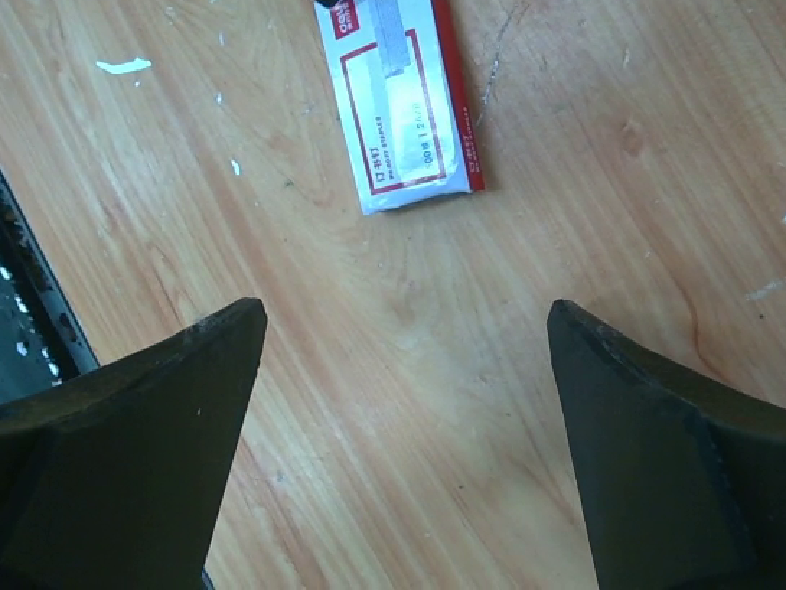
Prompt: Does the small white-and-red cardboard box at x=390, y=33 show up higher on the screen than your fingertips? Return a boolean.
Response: true

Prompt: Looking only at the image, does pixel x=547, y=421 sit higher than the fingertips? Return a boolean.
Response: false

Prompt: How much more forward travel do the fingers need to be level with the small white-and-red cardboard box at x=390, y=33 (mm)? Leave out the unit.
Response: 67

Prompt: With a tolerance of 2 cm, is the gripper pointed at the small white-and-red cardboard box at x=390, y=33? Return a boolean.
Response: false

